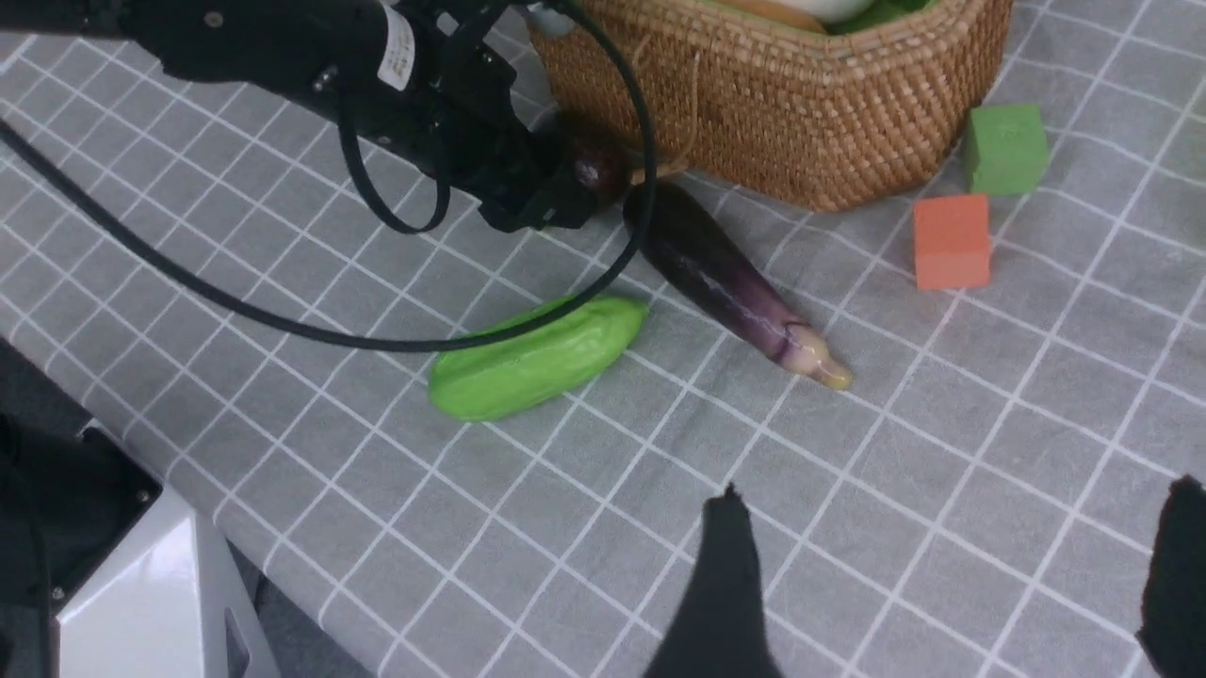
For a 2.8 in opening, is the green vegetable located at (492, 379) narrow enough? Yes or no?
Yes
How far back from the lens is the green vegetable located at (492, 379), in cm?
It's roughly 45.1 cm from the lens.
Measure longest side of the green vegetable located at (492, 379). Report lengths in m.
close to 0.121 m
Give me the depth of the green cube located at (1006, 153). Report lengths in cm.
Somewhere near 45.1 cm.
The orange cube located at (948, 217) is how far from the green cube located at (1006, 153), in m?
Best guess: 0.051 m.
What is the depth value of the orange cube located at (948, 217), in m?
The orange cube located at (948, 217) sits about 0.439 m away.
